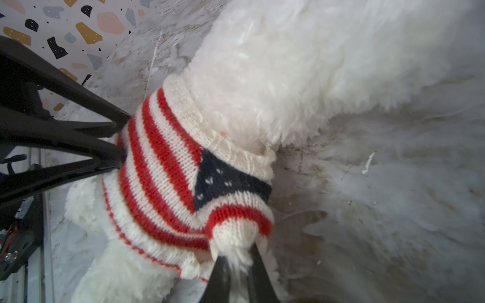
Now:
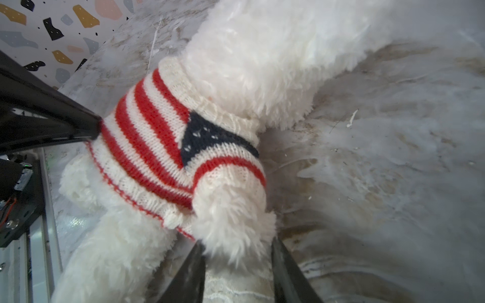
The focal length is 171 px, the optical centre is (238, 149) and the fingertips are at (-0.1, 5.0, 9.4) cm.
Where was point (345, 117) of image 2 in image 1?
[360, 161]
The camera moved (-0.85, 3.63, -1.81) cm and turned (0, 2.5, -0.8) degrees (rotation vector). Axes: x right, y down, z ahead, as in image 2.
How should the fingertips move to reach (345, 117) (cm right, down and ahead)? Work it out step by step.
Match in image 1: (360, 161)
Lens distortion: small
Without the rotation = (360, 161) rotated by (0, -2.5, 0.8) degrees = (349, 162)
Parallax in y = 162 - 117 = 45 px
Pixels from centre = 162 - 149 = 13 px
Depth = (focal length * move down - pixels from centre * move ahead) / parallax = (171 * 3.63 - 13 * (-1.81)) / 45 = (620.73 - (-23.53)) / 45 = 644.26 / 45 = 14.3 cm
Right of the camera: about 9.0 cm
Down from the camera: about -2.5 cm
Offset = (right, down, depth) - fingertips = (9.0, -2.5, 14.3) - (-0.1, 5.0, 9.4) = (9.1, -7.5, 4.9) cm
Between the fingers? no
